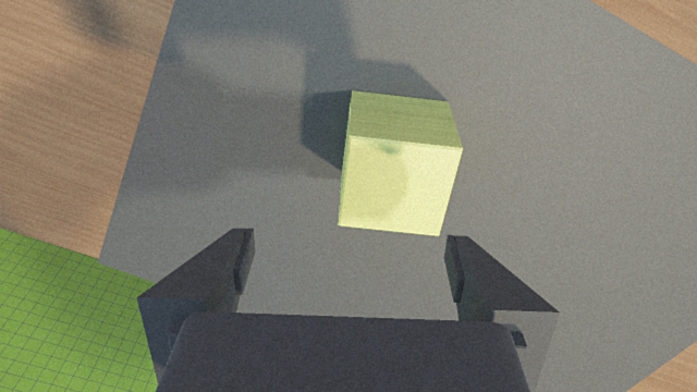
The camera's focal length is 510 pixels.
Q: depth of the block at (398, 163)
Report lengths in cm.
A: It's 23.4 cm away.
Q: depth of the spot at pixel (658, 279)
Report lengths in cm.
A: It's 33.9 cm away.
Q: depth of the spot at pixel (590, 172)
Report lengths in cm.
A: It's 29.3 cm away.
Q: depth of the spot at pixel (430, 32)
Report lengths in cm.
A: It's 25.0 cm away.
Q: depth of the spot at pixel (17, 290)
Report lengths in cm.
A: It's 67.6 cm away.
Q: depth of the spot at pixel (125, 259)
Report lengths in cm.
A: It's 34.2 cm away.
